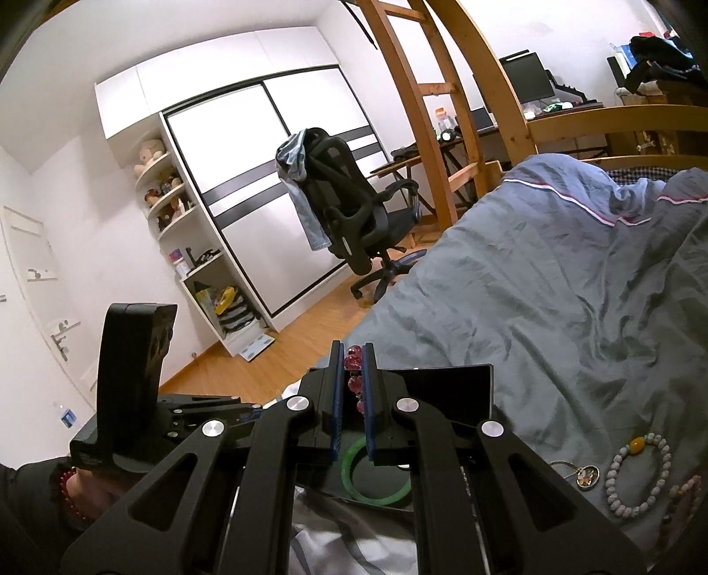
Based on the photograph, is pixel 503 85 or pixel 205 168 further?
pixel 205 168

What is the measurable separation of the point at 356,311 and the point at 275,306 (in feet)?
2.242

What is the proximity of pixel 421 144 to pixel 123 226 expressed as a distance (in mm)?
2300

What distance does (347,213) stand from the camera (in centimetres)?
146.3

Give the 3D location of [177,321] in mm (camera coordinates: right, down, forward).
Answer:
(-1491, 292, 1966)

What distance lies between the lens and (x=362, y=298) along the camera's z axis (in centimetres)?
182.5

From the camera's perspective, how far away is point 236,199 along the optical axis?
1802mm

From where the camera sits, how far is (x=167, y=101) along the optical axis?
1.351 metres

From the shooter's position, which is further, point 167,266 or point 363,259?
point 167,266

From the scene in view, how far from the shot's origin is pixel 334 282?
88.10 inches

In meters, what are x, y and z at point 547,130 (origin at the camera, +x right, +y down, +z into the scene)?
(0.562, -0.456, 0.550)

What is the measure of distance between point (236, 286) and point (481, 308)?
6.714ft

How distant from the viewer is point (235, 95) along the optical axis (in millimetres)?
1671

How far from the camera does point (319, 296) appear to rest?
85.51 inches

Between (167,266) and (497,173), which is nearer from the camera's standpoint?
(497,173)

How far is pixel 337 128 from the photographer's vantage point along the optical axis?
2.226m

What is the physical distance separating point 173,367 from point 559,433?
258.8cm
